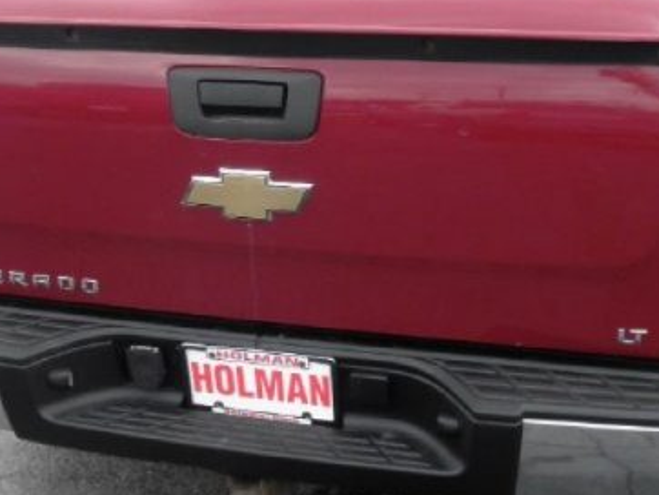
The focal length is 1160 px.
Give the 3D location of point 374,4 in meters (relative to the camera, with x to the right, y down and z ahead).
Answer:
(0.08, -0.45, 2.12)

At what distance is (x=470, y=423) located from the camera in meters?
2.26

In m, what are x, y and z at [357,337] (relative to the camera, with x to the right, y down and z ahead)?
(0.06, 0.18, 2.39)

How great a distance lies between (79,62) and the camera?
2.29 m

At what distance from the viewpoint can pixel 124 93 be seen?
2271 millimetres

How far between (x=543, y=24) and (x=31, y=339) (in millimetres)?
1280

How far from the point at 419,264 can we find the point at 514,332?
0.74ft

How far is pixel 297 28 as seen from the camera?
84.3 inches

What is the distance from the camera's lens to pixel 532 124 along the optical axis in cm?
208

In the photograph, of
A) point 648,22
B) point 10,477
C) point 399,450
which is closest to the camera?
point 648,22

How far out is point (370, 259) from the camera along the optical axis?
2.28 metres

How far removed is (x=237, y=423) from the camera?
246 centimetres

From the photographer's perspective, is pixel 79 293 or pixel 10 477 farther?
pixel 10 477

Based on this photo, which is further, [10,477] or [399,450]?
[10,477]

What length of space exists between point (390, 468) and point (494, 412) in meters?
0.25

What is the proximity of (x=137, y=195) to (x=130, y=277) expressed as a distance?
0.21 metres

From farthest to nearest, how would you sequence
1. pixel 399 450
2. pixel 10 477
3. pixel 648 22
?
1. pixel 10 477
2. pixel 399 450
3. pixel 648 22

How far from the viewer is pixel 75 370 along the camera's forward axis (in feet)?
8.22

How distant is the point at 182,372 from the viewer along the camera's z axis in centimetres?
248

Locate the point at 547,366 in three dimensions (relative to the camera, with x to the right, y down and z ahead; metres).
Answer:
(0.42, 0.23, 2.31)

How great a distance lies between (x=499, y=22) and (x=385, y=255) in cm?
50

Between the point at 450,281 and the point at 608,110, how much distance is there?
456mm
